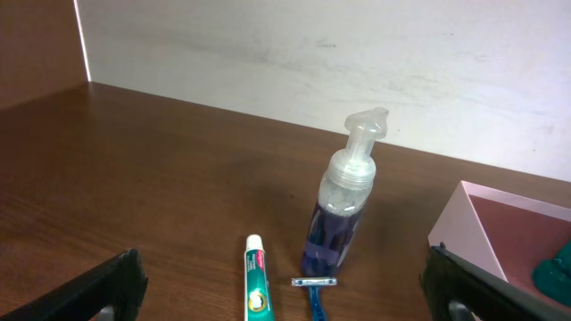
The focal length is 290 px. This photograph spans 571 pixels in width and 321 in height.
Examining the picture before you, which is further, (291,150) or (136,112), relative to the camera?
(136,112)

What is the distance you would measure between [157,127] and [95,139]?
10.2 centimetres

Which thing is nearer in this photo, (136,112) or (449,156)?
(136,112)

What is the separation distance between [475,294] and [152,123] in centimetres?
56.7

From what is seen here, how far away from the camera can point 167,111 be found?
59.8 cm

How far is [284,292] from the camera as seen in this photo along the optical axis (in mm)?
282

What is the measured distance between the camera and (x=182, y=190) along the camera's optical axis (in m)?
0.391

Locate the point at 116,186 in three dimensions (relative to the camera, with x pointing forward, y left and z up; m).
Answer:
(0.376, 0.222, -0.034)

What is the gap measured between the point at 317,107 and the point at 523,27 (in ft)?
1.234

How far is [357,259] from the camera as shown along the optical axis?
0.332 metres

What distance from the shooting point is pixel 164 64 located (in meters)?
0.619

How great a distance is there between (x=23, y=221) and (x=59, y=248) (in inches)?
2.48

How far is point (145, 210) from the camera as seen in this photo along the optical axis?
34.8 cm

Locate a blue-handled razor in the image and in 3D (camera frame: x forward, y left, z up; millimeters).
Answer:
(314, 294), at (280, -27, -130)

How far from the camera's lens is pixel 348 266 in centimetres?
32.2

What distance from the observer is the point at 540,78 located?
0.515 meters

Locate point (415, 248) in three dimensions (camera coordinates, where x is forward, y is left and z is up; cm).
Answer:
(36.2, -16.2, -11.0)

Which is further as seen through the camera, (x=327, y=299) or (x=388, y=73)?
(x=388, y=73)
